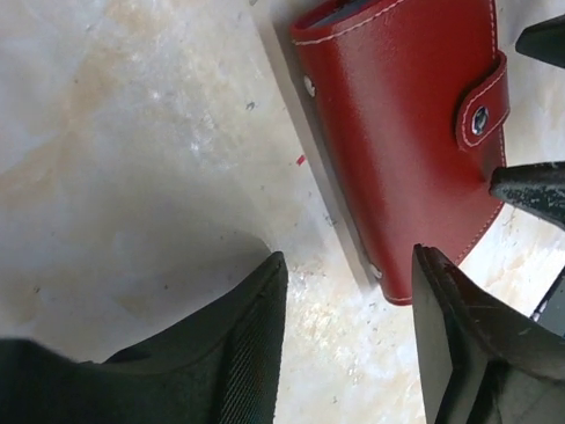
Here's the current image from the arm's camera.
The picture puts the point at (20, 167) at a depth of 11cm.
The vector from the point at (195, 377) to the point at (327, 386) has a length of 14cm.
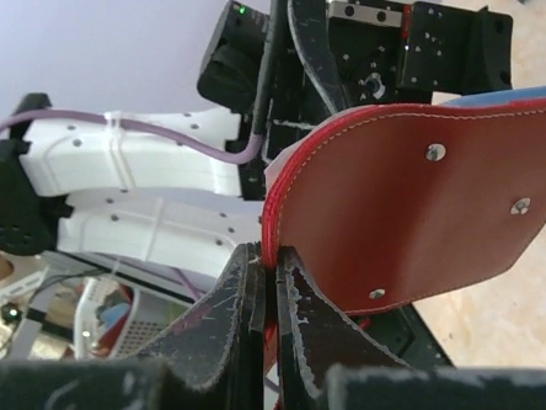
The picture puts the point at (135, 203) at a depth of 51cm.
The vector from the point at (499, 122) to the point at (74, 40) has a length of 68cm.
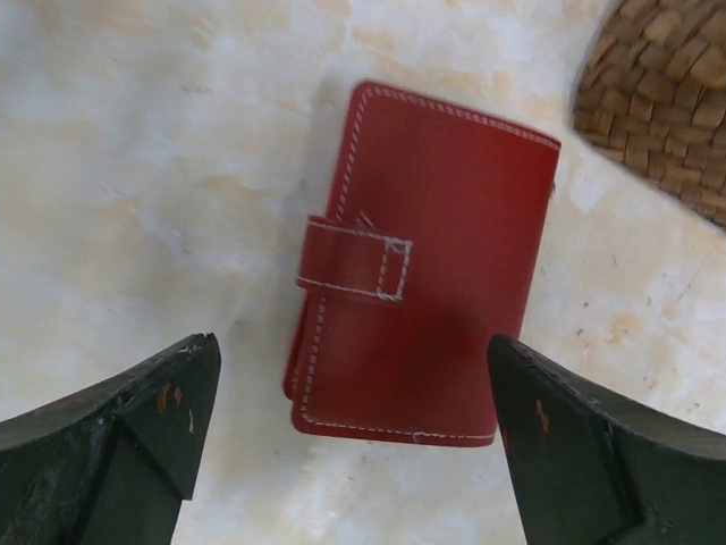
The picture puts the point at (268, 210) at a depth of 16cm.
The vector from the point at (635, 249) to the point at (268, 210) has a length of 14cm.
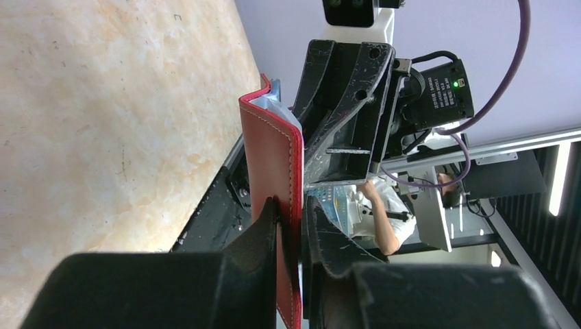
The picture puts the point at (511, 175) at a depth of 88cm.
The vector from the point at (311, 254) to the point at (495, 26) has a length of 76cm.
